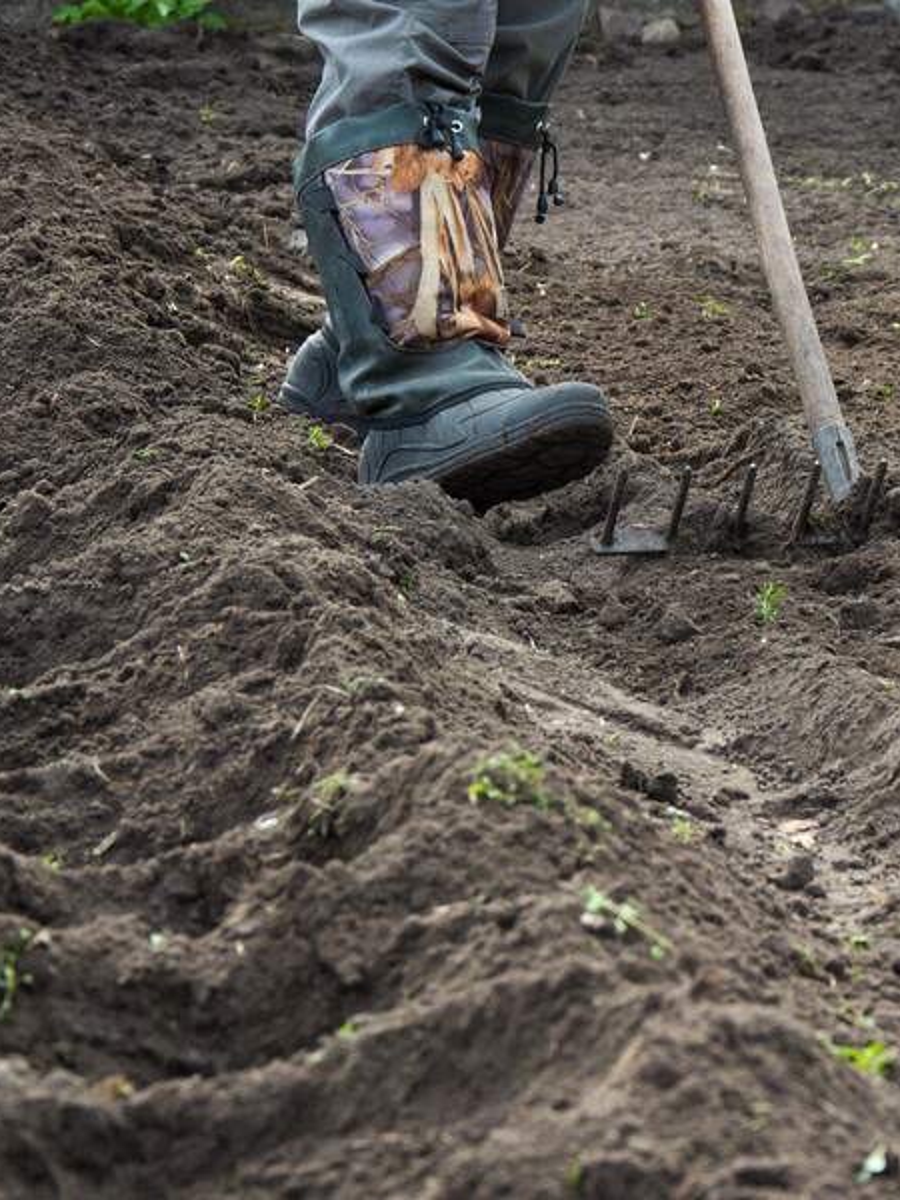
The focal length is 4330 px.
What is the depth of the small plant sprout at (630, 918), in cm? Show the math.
Opposite edges: (583, 904), (672, 946)
Actual size ≈ 6.5 cm
Apparent size = sqrt((672 - 583)^2 + (946 - 904)^2) = 98 px
Distance = focal length * actual size / apparent size = 4330 * 6.5 / 98 = 287.2 cm
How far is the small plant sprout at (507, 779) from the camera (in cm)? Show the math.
Opposite edges: (467, 789), (544, 789)
Actual size ≈ 5.2 cm
Apparent size = 544 - 467 = 77 px
Distance = focal length * actual size / apparent size = 4330 * 5.2 / 77 = 292.4 cm
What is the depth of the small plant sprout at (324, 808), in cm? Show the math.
Opposite edges: (342, 768), (322, 838)
Actual size ≈ 5.0 cm
Apparent size = sqrt((342 - 322)^2 + (838 - 768)^2) = 73 px
Distance = focal length * actual size / apparent size = 4330 * 5.0 / 73 = 296.6 cm
